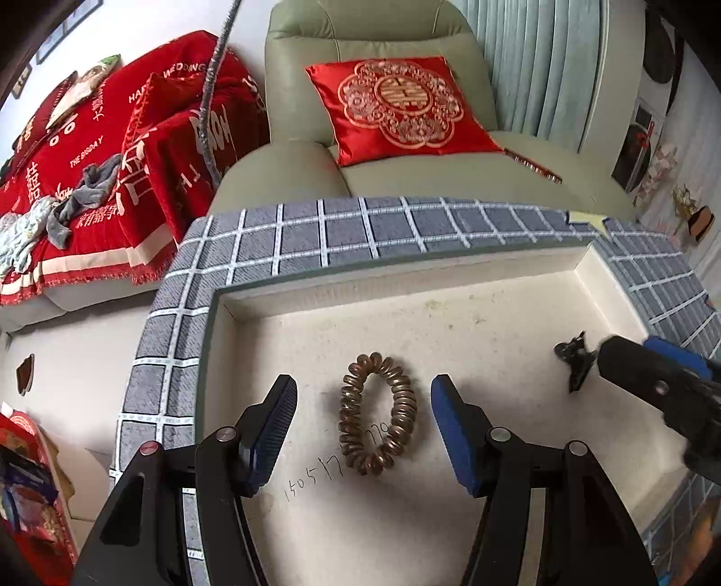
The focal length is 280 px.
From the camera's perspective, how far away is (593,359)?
5.12 inches

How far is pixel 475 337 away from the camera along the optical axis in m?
0.16

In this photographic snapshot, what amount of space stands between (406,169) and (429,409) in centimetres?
50.0

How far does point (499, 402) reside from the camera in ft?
0.45

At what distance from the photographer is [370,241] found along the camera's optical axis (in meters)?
0.23

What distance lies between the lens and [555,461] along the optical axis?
0.06 metres

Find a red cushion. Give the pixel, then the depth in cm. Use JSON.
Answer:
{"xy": [400, 104], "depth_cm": 51.9}

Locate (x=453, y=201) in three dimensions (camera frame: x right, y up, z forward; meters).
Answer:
(0.090, 0.108, 0.257)

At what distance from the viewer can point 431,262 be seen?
0.16m

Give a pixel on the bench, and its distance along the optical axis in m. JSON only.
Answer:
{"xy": [343, 230], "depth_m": 0.234}

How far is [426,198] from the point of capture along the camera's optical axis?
257mm

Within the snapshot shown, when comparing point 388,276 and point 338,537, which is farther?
point 388,276

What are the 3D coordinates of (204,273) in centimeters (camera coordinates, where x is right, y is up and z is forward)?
(-13.6, 2.9, 20.9)

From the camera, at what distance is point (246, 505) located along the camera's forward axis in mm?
105

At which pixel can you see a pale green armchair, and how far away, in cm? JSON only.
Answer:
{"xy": [405, 149], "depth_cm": 53.5}

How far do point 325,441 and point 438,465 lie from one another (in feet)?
0.19

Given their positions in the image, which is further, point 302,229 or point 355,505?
point 302,229

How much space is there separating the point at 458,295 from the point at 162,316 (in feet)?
0.73

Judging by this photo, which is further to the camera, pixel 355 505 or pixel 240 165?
pixel 240 165

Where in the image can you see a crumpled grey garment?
(86, 189)

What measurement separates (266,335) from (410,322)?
0.295 feet

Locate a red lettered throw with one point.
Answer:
[90,149]
